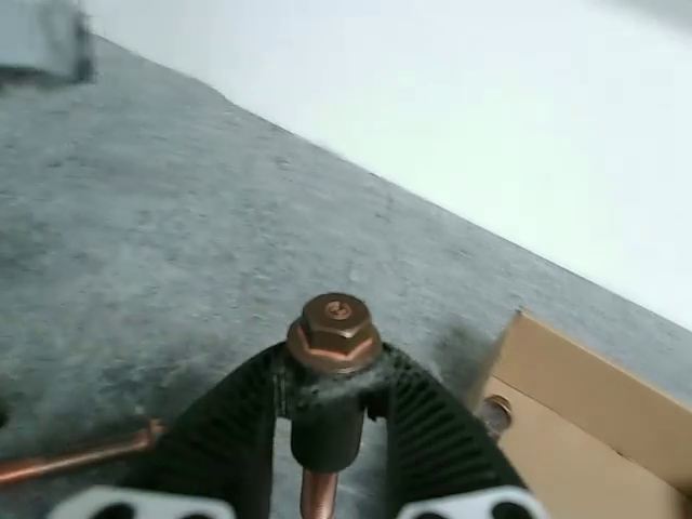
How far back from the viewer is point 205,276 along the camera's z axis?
0.286 m

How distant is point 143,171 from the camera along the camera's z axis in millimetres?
347

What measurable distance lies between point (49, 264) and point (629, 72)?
40.0 centimetres

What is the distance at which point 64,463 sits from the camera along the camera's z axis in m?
0.180

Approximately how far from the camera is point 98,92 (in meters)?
0.414

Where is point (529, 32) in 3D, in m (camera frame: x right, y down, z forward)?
(0.129, -0.172, 0.370)

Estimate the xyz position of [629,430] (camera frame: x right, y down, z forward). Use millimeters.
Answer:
(150, 94, 271)

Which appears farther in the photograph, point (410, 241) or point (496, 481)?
point (410, 241)

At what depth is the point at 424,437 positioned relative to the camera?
0.294 feet

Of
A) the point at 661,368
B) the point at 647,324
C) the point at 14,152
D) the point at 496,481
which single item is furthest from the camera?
the point at 647,324

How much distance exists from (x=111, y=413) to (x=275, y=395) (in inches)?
5.52

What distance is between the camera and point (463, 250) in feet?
1.330

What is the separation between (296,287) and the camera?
303 mm

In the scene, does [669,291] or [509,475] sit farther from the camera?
[669,291]

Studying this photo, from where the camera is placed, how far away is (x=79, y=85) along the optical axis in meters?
0.413

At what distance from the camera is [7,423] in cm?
18.9

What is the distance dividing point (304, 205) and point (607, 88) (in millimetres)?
245

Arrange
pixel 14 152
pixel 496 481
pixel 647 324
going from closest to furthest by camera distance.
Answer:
pixel 496 481, pixel 14 152, pixel 647 324

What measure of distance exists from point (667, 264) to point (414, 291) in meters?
0.230

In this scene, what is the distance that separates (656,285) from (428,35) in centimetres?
28.6

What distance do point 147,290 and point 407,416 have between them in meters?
0.209

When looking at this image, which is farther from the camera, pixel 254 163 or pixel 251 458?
pixel 254 163

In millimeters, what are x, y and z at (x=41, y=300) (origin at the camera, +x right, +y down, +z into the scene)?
(-153, 19, 237)
